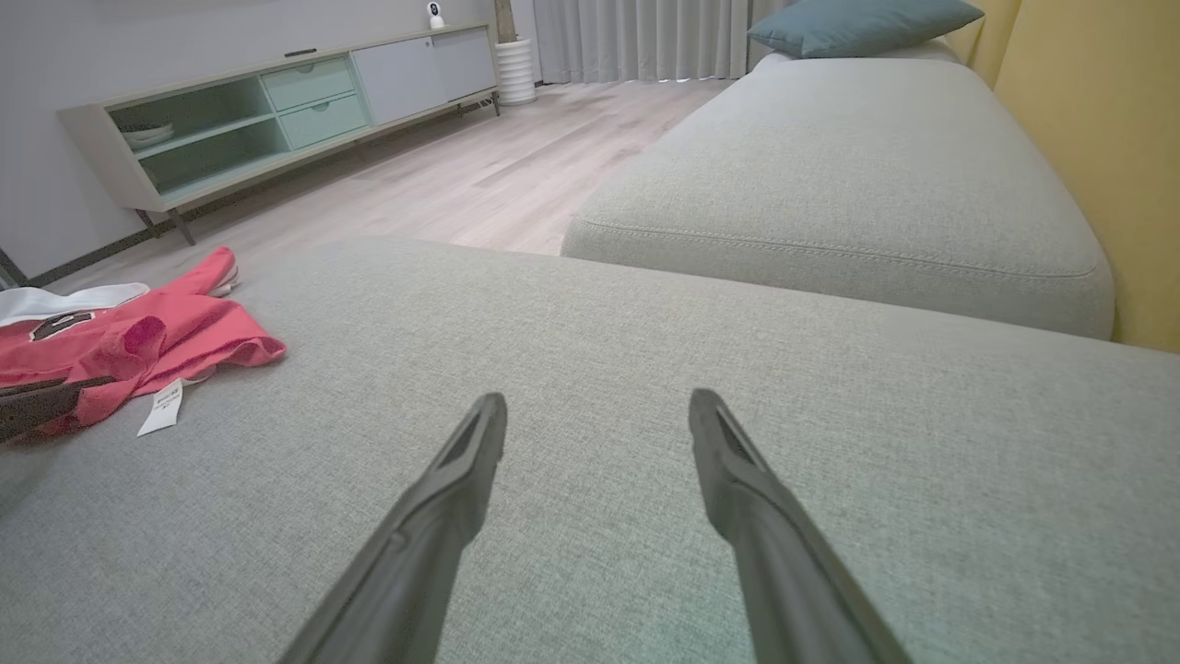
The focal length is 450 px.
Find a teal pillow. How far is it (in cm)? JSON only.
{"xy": [825, 29], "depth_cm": 117.6}
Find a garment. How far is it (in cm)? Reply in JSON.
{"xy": [149, 342], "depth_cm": 31.7}
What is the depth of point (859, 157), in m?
0.51
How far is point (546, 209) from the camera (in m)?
1.51
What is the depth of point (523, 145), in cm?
220.9
